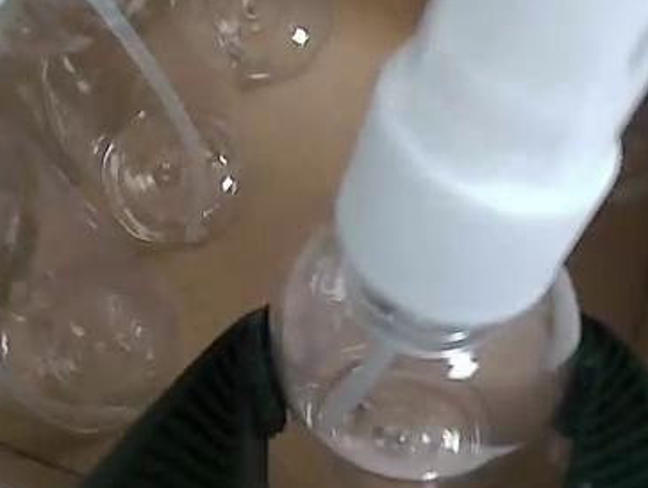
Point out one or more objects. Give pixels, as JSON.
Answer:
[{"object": "clear bottle", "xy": [466, 208]}]

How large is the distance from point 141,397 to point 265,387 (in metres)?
0.065

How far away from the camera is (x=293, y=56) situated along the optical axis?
20.7 centimetres

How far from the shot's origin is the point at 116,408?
0.178m

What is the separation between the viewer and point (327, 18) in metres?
0.211

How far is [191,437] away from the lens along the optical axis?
0.106 meters

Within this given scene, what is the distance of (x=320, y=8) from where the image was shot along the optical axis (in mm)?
209

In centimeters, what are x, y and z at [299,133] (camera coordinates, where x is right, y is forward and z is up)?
(-0.6, 20.3, 2.8)

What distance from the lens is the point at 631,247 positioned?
0.184 m

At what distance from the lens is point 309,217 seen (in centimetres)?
19.4

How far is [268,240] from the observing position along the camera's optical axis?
193 mm

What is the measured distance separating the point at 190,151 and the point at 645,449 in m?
0.136

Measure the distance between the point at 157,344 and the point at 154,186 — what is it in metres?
0.039

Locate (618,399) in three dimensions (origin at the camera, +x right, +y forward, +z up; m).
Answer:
(0.040, 0.107, -0.021)
